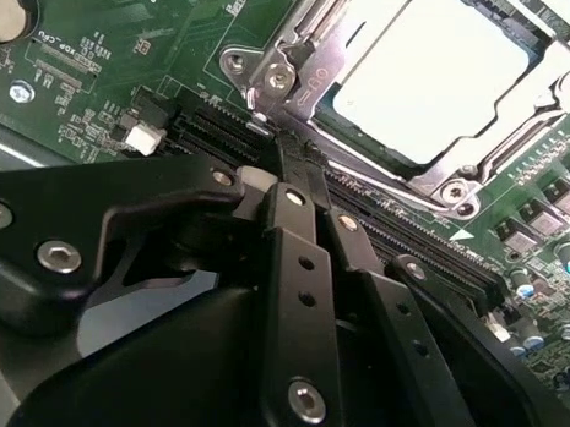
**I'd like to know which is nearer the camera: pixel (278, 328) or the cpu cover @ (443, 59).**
Pixel (278, 328)

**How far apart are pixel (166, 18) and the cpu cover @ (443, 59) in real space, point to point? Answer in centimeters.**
7.8 cm

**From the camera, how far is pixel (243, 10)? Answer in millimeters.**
132 mm

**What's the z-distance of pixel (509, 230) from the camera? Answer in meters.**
0.174 m

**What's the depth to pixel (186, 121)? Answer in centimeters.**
14.1 cm

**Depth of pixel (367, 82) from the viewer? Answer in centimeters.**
13.7 cm

